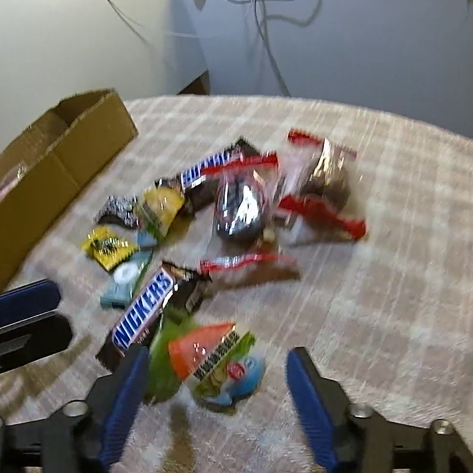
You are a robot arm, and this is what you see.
Prompt: Across, is the yellow packet located at <109, 248> bigger than 10 mm? (Y/N)
Response: Y

Prompt: how far the checked beige cloth located at <464, 312> from the yellow packet located at <109, 248>
I need it in mm. A rough figure will do.
Response: 241 mm or so.

Prompt: Figure out whether the checked beige cloth located at <464, 312> or the box located at <68, 145> is nearer the camera.
Response: Closer: the checked beige cloth

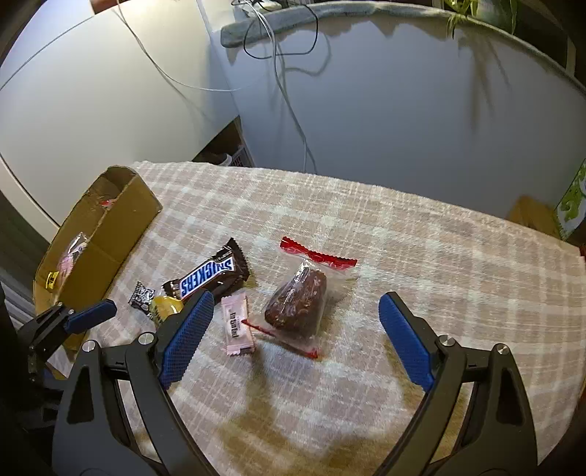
Prompt: Across, is the dark brown snack located at <293, 309> bigger than 20 mm? (Y/N)
Response: Y

Prompt: how far the cardboard box located at <114, 230> from the dark brown snack located at <293, 309>
I need it in mm. A rough figure will do.
Response: 228 mm or so.

Prompt: Figure out whether the cardboard box located at <114, 230> or the dark brown snack located at <293, 309> is nearer the camera.
Response: Closer: the dark brown snack

